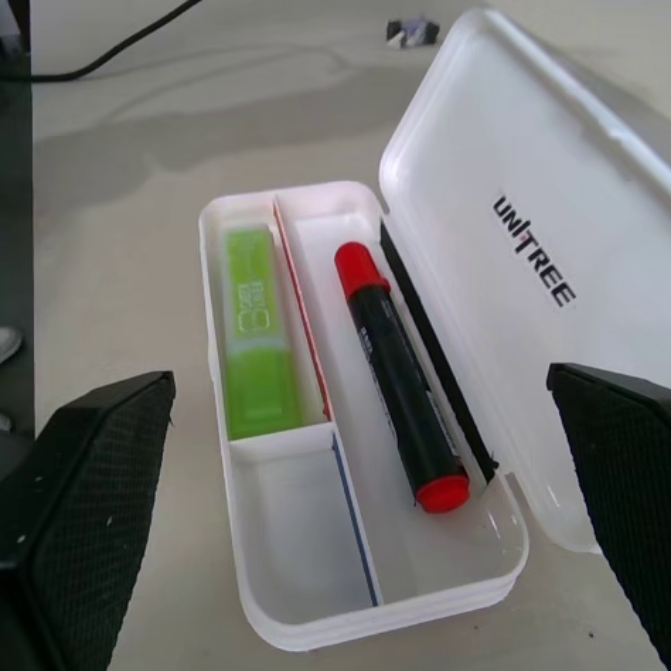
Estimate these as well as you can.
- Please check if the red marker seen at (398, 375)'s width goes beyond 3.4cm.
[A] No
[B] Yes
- A
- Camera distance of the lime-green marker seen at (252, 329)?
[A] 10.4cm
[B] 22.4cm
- B
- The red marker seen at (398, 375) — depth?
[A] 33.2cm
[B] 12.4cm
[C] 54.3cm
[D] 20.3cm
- D
